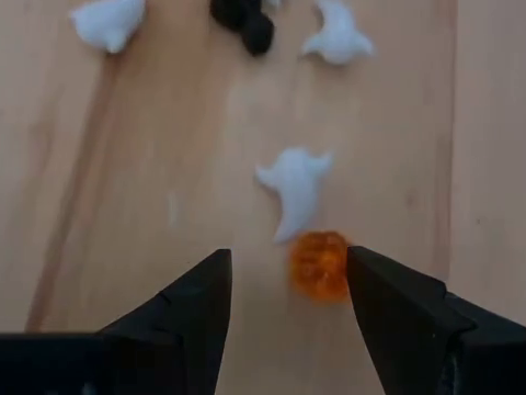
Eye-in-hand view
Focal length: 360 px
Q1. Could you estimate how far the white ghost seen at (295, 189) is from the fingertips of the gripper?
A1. 2.7 cm

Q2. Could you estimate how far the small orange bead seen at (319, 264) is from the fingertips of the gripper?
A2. 1.1 cm

